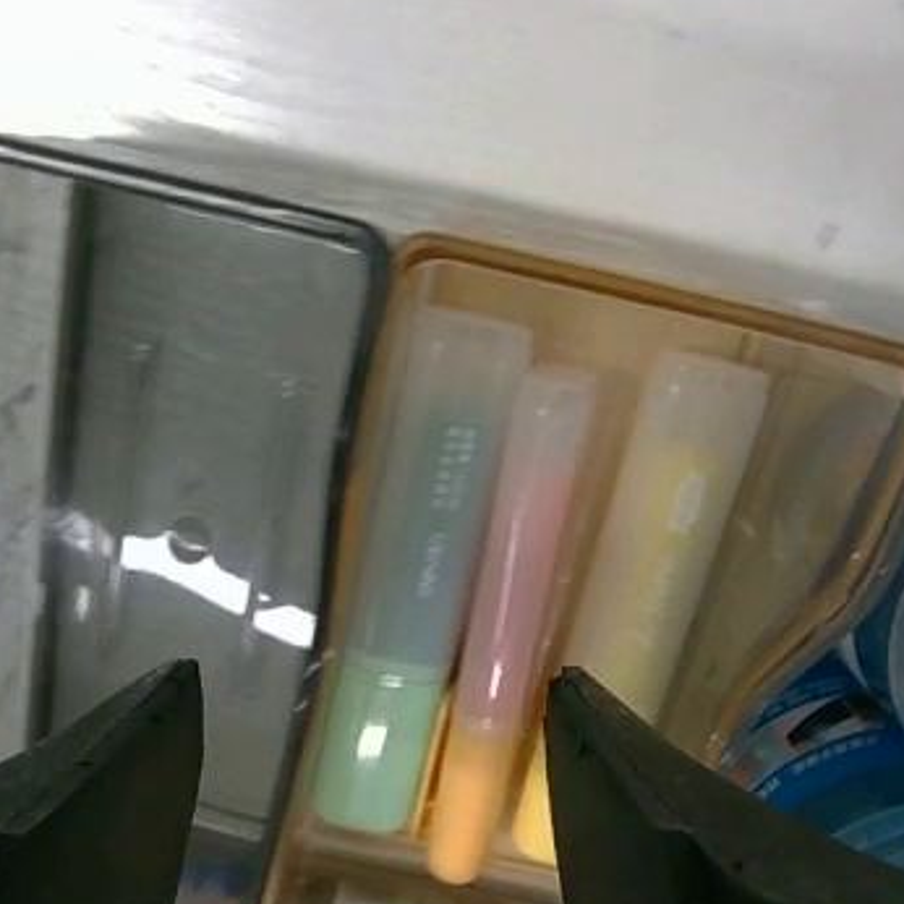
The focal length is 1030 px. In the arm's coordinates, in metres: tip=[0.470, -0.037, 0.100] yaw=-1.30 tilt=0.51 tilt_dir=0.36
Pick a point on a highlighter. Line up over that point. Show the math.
Highlighter: at (466, 367)
Spot straight below the gripper: (399, 538)
Offset right in the image ~ 0.013 m
Offset up in the image ~ 0.034 m
Image right, in the arm's axes = (cos(yaw), sin(yaw)) = (cos(-1.30), sin(-1.30)) = (0.267, -0.964)
Image up, in the arm's axes = (-sin(yaw), cos(yaw)) = (0.964, 0.267)
Move = offset right * image right + offset up * image up = 0.013 * (0.267, -0.964) + 0.034 * (0.964, 0.267) = (0.036, -0.003) m
Goal = tip + move = (0.470, -0.037) + (0.036, -0.003) = (0.506, -0.040) m
Length of the move = sqrt(0.036**2 + (-0.003)**2) = 0.036 m
Lined up before the move (within 0.02 m)? 0.036 >= 0.02, so no
